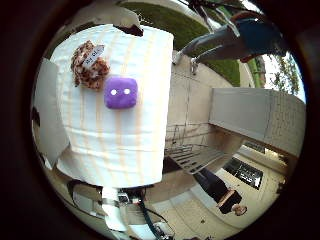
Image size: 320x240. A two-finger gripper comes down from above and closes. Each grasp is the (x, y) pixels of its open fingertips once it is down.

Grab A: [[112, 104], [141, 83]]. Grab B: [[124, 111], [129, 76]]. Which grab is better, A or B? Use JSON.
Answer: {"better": "B", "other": "finger_hits_object"}

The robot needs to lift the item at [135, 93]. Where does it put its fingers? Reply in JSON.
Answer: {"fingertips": [[104, 94], [140, 93]]}

